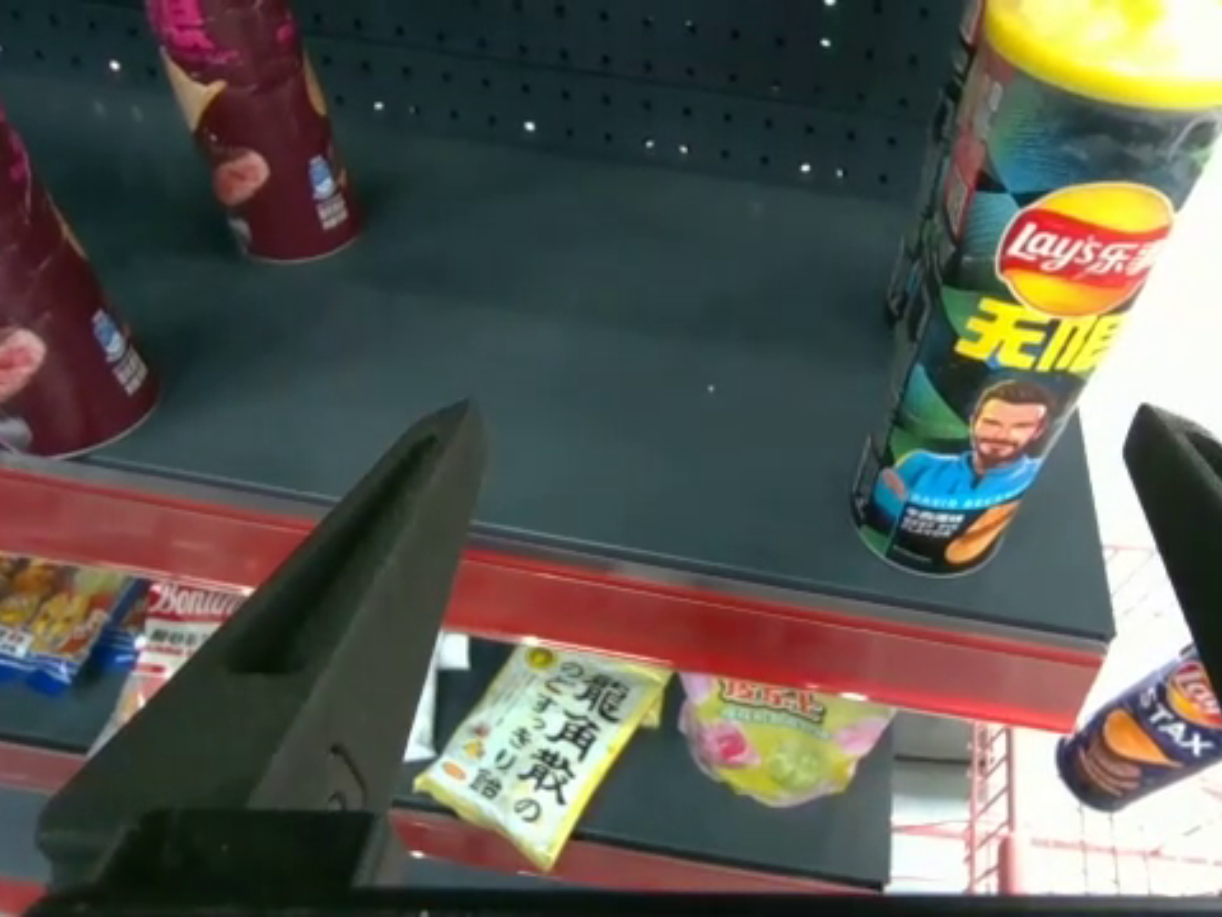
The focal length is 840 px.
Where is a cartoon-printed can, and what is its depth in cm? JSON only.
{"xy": [240, 72], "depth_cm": 35.9}
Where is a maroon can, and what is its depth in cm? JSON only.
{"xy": [36, 365], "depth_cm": 31.7}
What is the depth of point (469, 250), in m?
0.457
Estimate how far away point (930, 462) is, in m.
0.288
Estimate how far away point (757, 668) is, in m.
0.338
